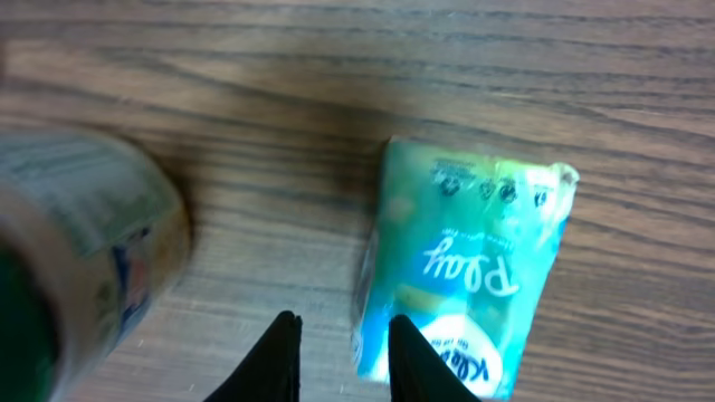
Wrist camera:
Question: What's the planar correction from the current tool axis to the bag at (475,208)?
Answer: 31 millimetres to the right, then 30 millimetres up

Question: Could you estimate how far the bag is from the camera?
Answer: 94 millimetres

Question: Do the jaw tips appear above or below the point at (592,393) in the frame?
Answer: above

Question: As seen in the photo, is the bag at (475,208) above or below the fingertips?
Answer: above

